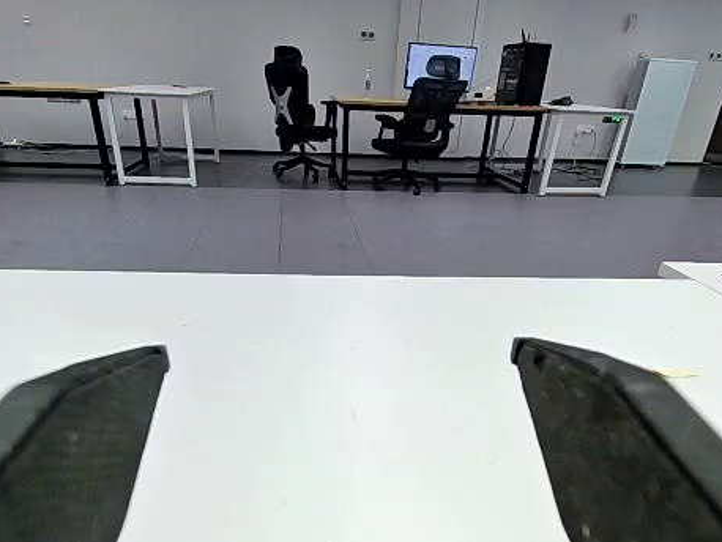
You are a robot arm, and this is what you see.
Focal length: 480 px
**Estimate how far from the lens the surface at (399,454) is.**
Around 23.9cm.

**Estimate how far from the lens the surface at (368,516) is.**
Around 20.4cm.

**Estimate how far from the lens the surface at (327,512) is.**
Around 20.5cm.

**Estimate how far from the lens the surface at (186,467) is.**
Around 22.6cm.

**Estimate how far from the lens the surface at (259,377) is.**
Around 29.3cm.

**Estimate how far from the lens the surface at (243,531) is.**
Around 19.6cm.

